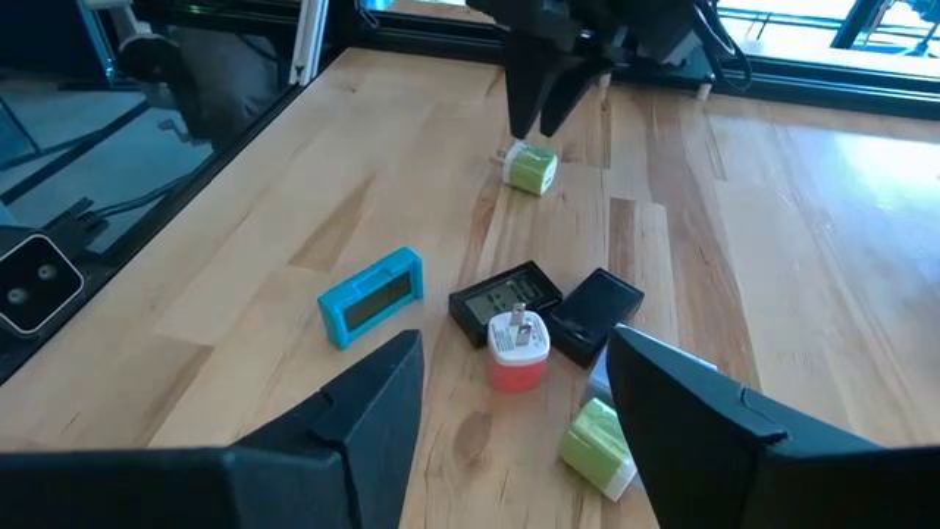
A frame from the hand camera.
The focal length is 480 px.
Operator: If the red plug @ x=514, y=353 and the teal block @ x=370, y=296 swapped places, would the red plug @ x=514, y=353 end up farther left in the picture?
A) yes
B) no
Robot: A) yes
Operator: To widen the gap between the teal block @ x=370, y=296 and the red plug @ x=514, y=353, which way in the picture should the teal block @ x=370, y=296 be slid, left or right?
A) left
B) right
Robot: A) left
